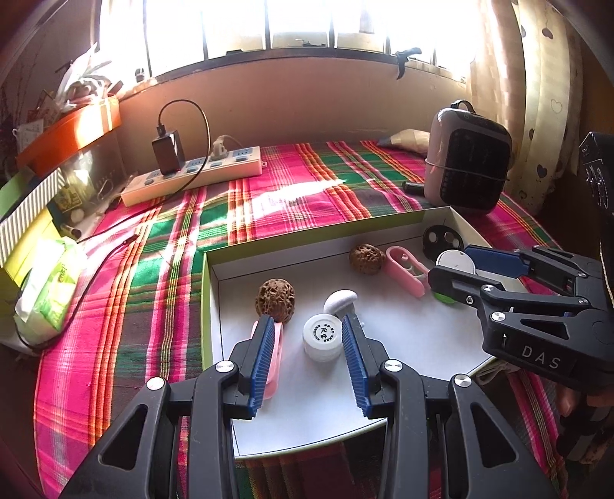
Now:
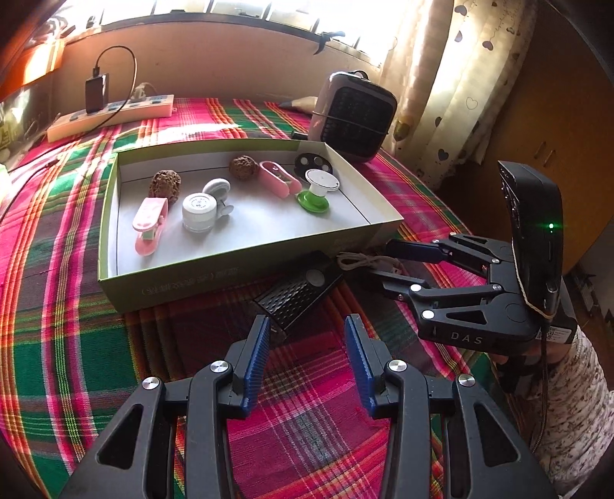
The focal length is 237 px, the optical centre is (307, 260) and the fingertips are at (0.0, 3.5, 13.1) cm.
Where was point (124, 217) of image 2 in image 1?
[229, 335]
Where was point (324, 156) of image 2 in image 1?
[452, 225]
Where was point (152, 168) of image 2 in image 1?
[254, 265]
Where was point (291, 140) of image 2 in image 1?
[410, 204]
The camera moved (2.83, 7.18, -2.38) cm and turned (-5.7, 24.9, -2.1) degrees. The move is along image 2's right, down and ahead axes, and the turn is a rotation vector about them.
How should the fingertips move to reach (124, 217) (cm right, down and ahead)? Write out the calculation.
Same point in image 1: (229, 335)
Lens distortion: too large to triangulate
Estimated depth ≈ 14.7 cm
Right of the camera ≈ -14.8 cm
Down from the camera ≈ -3.5 cm
From the fingertips = (right, down, depth) − fingertips = (-14.8, -3.5, 14.7) − (0.0, 3.5, 13.1) = (-14.8, -7.0, 1.6) cm
Between the fingers? no
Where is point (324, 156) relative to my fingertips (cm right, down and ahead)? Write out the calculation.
Same point in image 1: (452, 225)
Lens distortion: too large to triangulate
Estimated depth ≈ 27.7 cm
Right of the camera ≈ 2.2 cm
Down from the camera ≈ -13.1 cm
From the fingertips = (right, down, depth) − fingertips = (2.2, -13.1, 27.7) − (0.0, 3.5, 13.1) = (2.2, -16.6, 14.6) cm
Between the fingers? no
